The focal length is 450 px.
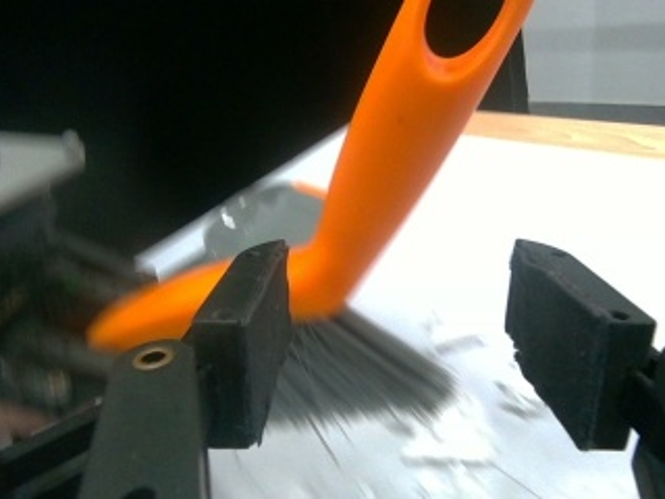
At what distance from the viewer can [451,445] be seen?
0.231m

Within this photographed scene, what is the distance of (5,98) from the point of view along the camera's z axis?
755 mm

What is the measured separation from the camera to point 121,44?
824 mm

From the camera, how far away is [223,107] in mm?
975

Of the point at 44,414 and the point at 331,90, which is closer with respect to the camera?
the point at 44,414

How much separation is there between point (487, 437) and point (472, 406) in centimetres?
2.1

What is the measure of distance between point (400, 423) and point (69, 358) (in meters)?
0.170

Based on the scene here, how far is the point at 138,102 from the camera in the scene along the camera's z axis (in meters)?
0.871

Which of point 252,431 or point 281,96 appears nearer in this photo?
point 252,431

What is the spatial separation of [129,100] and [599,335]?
3.095ft

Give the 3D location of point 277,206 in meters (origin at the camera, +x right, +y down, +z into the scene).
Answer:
(-0.062, -0.049, 0.519)

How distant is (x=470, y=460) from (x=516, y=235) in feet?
0.615

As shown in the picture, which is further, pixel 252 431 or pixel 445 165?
pixel 445 165

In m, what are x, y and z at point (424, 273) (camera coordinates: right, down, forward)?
(0.073, 0.019, 0.352)

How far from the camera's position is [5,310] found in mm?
174

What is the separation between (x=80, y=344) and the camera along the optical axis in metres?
0.193

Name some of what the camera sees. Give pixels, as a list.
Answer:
- brush (387, 165)

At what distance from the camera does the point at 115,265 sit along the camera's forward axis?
0.698 ft
